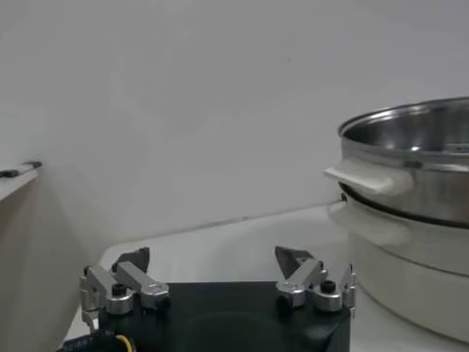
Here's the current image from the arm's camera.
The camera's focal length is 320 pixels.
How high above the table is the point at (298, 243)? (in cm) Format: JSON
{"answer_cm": 0.0}
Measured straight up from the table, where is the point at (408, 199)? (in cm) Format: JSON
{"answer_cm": 17.1}
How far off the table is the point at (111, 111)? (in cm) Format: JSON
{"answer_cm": 28.9}
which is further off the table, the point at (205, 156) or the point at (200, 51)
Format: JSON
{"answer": "point at (200, 51)"}
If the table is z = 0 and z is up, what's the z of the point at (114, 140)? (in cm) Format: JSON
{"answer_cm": 23.1}
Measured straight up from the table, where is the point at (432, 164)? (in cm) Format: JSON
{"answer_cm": 21.0}
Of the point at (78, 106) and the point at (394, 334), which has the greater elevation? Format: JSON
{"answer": "point at (78, 106)"}
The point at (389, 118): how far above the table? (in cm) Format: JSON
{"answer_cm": 20.6}
